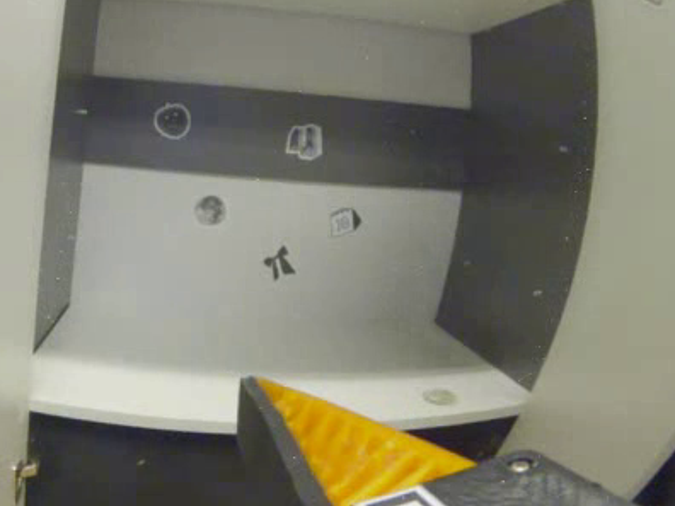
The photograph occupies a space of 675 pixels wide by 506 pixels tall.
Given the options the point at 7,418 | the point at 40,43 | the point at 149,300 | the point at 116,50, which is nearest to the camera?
the point at 40,43

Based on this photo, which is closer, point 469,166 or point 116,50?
point 116,50

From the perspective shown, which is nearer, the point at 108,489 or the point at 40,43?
the point at 40,43

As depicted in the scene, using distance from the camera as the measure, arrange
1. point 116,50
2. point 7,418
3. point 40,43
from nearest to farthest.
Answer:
point 40,43 → point 7,418 → point 116,50

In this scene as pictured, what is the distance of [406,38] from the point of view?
67.9cm

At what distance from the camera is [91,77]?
57.6 centimetres

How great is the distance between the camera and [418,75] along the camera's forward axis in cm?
69.7

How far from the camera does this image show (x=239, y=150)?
665 mm

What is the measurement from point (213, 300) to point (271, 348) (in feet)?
0.379

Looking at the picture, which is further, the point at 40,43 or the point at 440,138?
the point at 440,138

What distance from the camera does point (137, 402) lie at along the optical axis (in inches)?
18.42

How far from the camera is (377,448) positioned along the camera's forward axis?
130 millimetres

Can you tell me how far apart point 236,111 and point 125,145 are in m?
0.150

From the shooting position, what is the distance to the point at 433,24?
26.26 inches

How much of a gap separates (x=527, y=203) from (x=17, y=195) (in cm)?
53.7

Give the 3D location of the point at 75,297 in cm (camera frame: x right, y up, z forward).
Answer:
(-34.3, -7.8, 67.5)

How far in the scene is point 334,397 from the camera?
1.834 ft

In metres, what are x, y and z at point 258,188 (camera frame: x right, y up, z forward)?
(-0.102, 0.094, 0.686)

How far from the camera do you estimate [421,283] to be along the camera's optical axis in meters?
0.787

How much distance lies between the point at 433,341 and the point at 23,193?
58.9 centimetres

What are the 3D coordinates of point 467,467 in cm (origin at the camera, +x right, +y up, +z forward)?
(3.8, -5.9, 12.2)

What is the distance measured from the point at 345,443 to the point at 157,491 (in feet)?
2.045

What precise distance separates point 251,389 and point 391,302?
2.066ft
